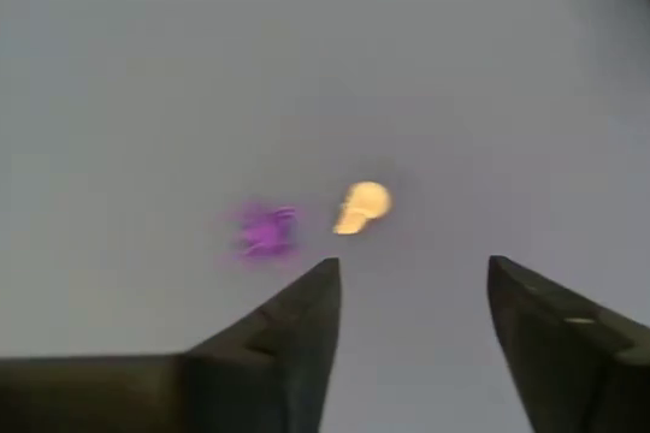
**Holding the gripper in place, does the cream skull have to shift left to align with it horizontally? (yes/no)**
No

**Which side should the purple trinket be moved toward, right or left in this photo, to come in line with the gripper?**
Right

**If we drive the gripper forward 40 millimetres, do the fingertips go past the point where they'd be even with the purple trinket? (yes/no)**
No

